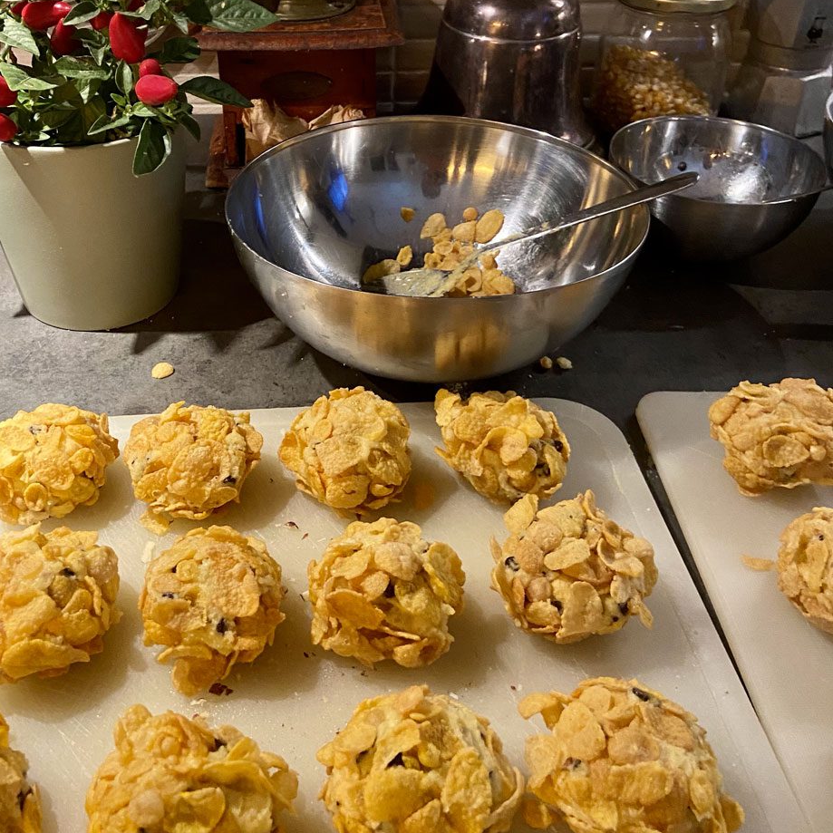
How far is the white ceramic plant pot at (84, 227) to the metal spoon in bowl at (450, 277)? Answer: The Euclidean distance from the white ceramic plant pot at (84, 227) to the metal spoon in bowl at (450, 277) measures 7 inches.
Distance from the stainless steel mixing bowl at (363, 222) to the spot at pixel (824, 260)? Answer: The distance separating the spot at pixel (824, 260) and the stainless steel mixing bowl at (363, 222) is roughly 11 inches.
Depth of the stainless steel mixing bowl at (363, 222) from the viewer? Answer: Along the camera's viewing axis, the stainless steel mixing bowl at (363, 222) is 27 inches out.
Need depth of the spot at pixel (350, 434) from the camera. Answer: The distance between the lens and the spot at pixel (350, 434) is 22 inches.
Estimate the camera's range to the metal spoon in bowl at (450, 277). Answer: The camera sees the metal spoon in bowl at (450, 277) at a depth of 25 inches.
What distance separates the white ceramic plant pot from the camera? Answer: The white ceramic plant pot appears at a camera distance of 24 inches.
depth of the spot at pixel (423, 494) Answer: Relative to the camera, the spot at pixel (423, 494) sits at a depth of 22 inches.
